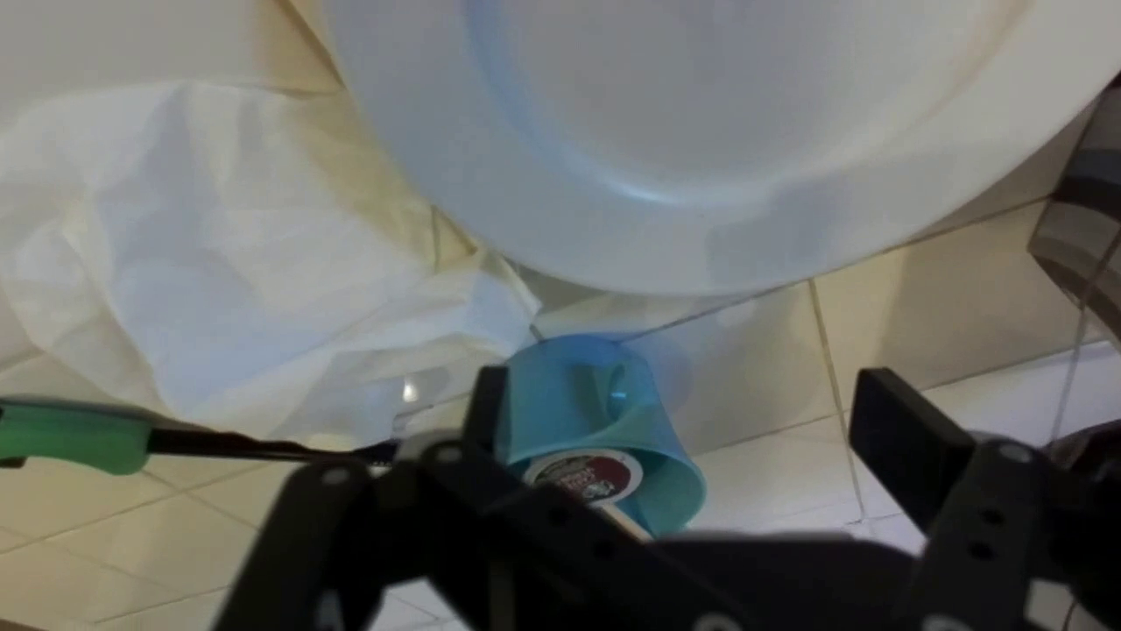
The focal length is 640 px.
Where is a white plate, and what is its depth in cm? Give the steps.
Position in the image: (679, 145)
Endpoints: (388, 147), (1038, 147)
Size in the image = 1038 - 388 = 650 px
Physical size ≈ 19.2 cm
Depth = focal length · physical size / size in the image = 640 · 19.2 / 650 = 18.9 cm
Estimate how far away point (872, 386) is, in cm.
15.0
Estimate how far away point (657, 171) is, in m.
0.202
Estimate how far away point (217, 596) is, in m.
0.451
